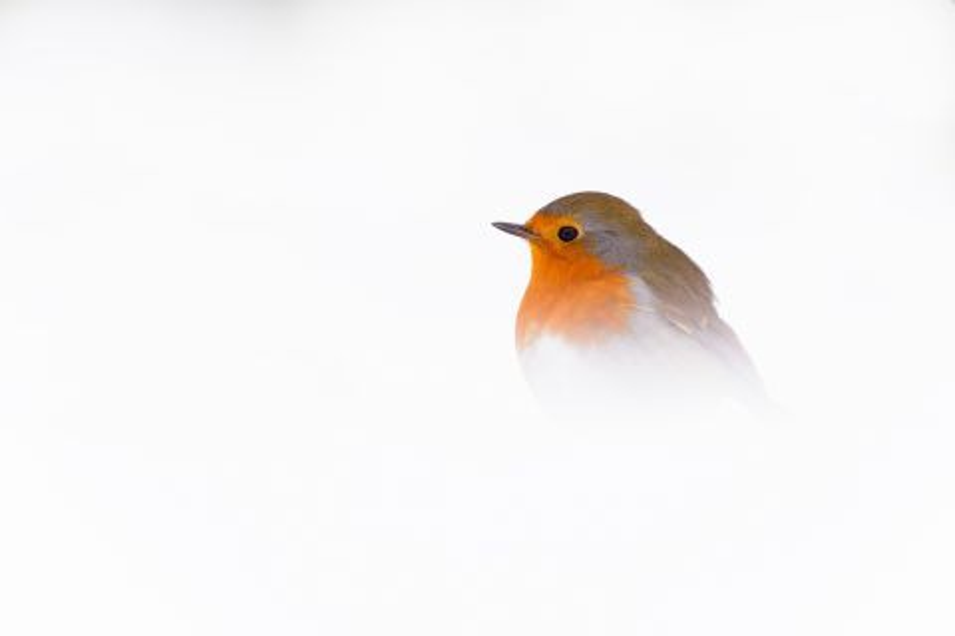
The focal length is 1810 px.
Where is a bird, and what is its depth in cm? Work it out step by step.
Position in the image: (621, 318)
Opposite edges: (492, 223), (747, 410)
Span in pixels = √((747 − 492)² + (410 − 223)²) = 316 px
Actual span ≈ 6.8 cm
Distance from the camera = focal length × actual span / span in pixels = 1810 × 6.8 / 316 = 38.9 cm
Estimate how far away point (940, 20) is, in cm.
48.0
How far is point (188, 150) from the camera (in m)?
0.431
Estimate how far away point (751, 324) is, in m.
0.415
